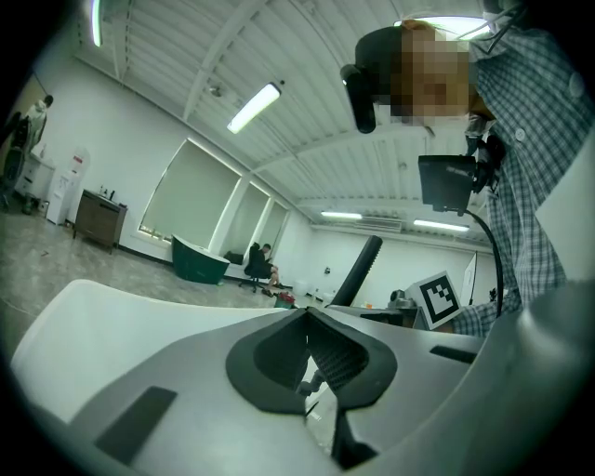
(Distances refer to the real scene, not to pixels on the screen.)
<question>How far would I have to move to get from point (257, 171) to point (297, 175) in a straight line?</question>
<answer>1.03 metres</answer>
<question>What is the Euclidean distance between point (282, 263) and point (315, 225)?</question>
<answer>1.91 metres</answer>
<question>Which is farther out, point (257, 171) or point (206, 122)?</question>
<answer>point (257, 171)</answer>
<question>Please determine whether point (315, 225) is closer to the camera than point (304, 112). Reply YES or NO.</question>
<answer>NO</answer>
